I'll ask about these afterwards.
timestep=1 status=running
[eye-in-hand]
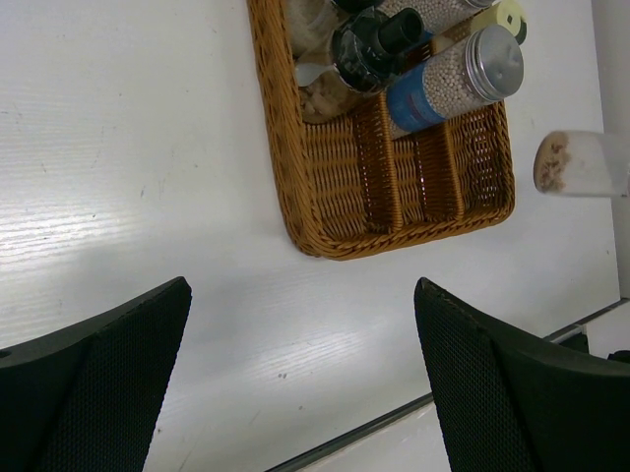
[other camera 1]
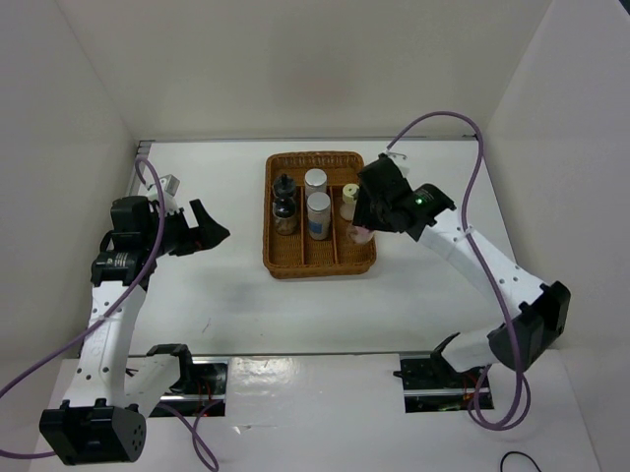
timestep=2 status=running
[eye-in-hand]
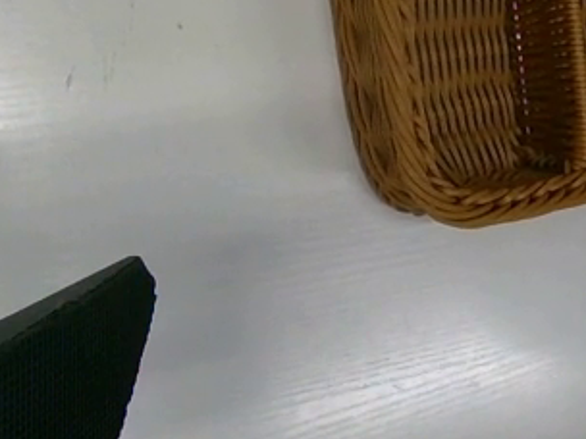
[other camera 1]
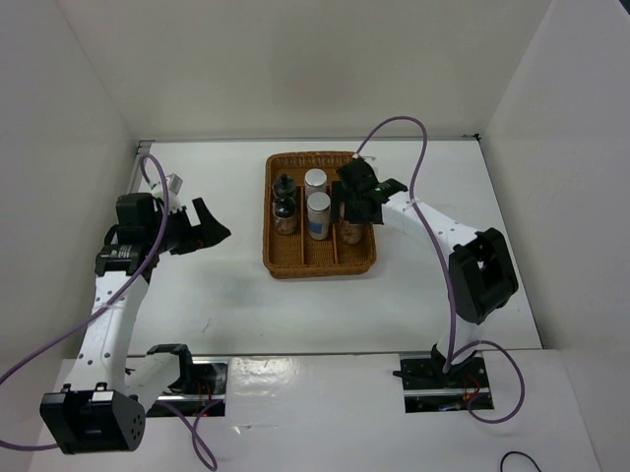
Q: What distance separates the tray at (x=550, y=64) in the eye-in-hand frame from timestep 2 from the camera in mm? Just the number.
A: 361
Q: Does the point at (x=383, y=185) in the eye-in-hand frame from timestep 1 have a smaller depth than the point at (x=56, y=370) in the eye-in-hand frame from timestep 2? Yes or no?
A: no
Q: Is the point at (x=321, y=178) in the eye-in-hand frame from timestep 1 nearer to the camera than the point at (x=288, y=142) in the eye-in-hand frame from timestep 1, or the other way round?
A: point at (x=288, y=142) in the eye-in-hand frame from timestep 1
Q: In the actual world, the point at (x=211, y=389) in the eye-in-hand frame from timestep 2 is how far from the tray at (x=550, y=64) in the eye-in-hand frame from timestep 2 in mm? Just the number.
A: 223
